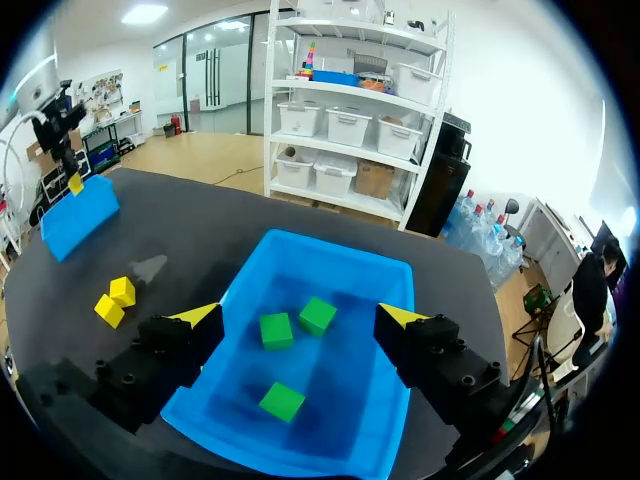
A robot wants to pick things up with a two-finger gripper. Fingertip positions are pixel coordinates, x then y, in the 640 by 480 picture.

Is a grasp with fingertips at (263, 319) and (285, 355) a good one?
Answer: No

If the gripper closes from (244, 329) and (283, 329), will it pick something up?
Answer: No

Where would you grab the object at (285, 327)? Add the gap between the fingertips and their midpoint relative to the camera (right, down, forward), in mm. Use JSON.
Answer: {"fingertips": [[257, 343], [297, 340]], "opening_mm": 43, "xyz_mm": [-31, 115, 201]}

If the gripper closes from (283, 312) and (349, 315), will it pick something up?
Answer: No

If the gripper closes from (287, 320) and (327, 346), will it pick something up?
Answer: No

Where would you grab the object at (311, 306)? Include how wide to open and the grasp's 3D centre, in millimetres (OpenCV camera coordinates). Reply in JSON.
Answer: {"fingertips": [[296, 310], [337, 333]], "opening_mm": 53, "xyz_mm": [10, 99, 222]}

